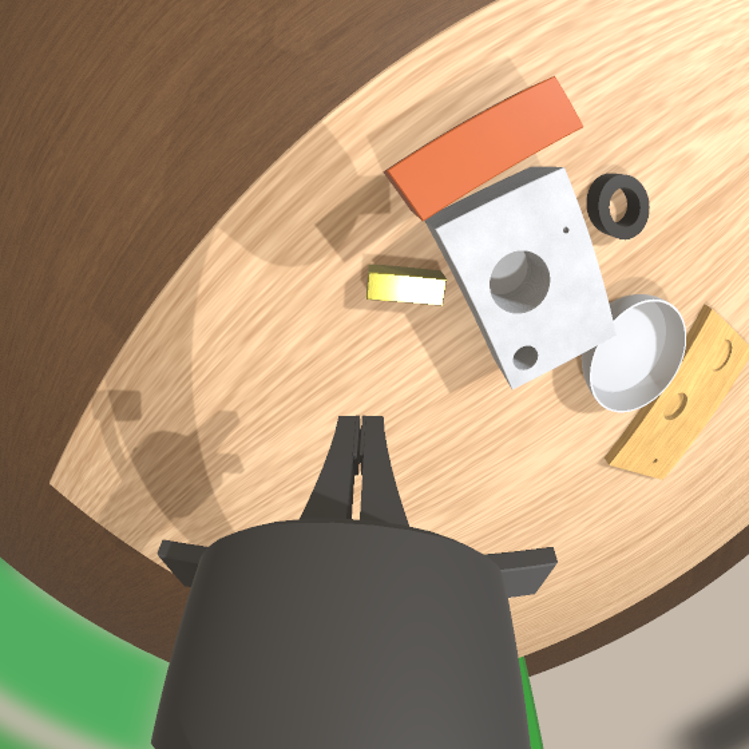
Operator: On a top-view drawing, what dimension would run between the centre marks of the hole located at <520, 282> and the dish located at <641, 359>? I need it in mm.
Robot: 160 millimeters
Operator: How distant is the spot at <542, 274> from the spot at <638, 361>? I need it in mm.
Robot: 172 millimeters
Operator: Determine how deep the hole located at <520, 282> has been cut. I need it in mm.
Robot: 41 millimeters
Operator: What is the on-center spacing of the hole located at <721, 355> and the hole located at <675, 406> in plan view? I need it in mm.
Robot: 82 millimeters
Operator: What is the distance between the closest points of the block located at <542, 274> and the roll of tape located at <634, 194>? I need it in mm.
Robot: 31 millimeters
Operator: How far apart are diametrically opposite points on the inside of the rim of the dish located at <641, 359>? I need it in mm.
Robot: 111 millimeters
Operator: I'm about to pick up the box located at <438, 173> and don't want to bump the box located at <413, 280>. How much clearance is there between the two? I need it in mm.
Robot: 43 millimeters
